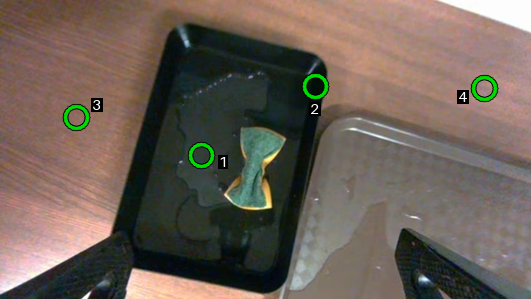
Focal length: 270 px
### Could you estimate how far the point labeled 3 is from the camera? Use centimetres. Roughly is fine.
32

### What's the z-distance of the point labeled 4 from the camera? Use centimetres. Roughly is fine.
38

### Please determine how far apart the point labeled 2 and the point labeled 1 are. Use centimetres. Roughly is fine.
17

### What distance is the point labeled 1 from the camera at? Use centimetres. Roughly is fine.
33

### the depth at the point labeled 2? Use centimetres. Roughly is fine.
34

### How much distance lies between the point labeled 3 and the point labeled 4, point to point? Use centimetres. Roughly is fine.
54

